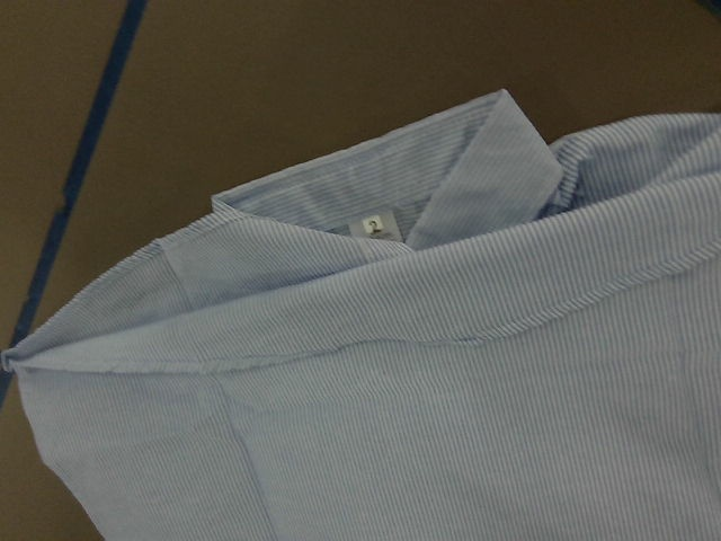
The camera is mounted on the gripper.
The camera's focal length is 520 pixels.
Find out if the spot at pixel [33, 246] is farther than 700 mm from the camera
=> no
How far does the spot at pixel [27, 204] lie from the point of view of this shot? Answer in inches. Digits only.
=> 12.6
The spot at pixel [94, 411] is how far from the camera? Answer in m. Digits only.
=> 0.343
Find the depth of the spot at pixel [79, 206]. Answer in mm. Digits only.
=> 313
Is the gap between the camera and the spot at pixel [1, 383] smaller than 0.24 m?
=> no
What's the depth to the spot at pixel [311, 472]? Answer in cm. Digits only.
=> 32.2
